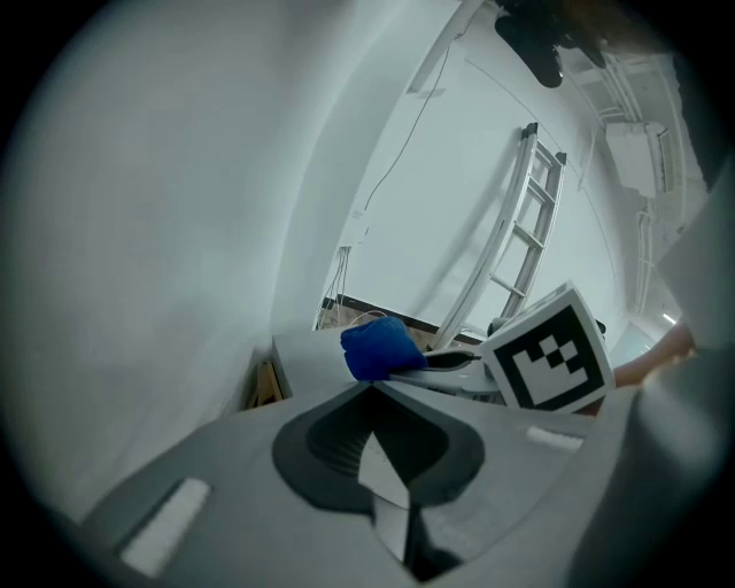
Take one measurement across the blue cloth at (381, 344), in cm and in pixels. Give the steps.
True size ≈ 6.1 cm
Opposite edges: (374, 321), (390, 372)
Apparent size = √((390 - 374)² + (372 - 321)²) = 53 px
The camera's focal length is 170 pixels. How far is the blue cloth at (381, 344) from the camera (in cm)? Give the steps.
Depth = focal length · true size / apparent size = 170 · 6.1 / 53 = 19.6 cm
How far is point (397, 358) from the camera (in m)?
0.177
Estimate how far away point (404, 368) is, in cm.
17.8
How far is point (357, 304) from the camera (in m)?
1.265
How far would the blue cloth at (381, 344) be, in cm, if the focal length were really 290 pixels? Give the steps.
Depth = focal length · true size / apparent size = 290 · 6.1 / 53 = 33.4 cm
